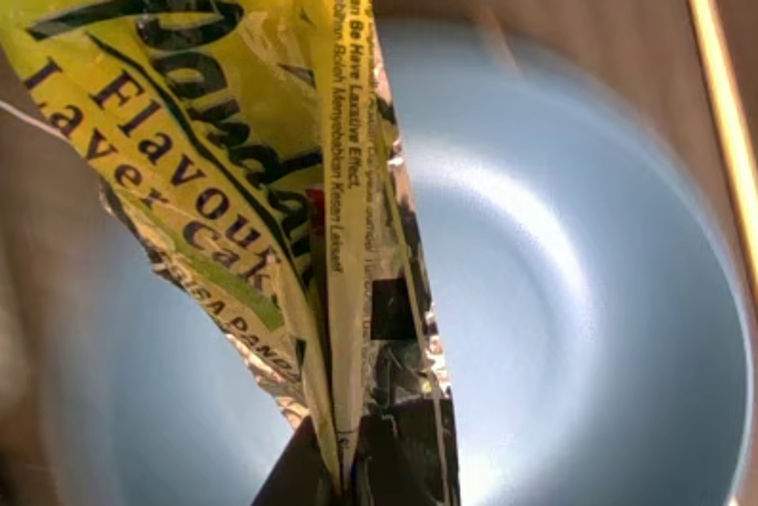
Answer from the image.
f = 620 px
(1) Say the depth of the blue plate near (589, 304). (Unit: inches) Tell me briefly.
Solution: It's about 9 in away.
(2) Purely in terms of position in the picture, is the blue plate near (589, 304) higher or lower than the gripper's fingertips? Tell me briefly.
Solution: In the picture, the blue plate near (589, 304) appears higher than the gripper's fingertips.
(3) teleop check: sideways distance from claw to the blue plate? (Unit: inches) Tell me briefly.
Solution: 4 in right, roughly.
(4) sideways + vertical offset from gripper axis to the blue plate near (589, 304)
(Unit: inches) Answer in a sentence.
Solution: It's 4 in right and 2 in down in the gripper's frame.
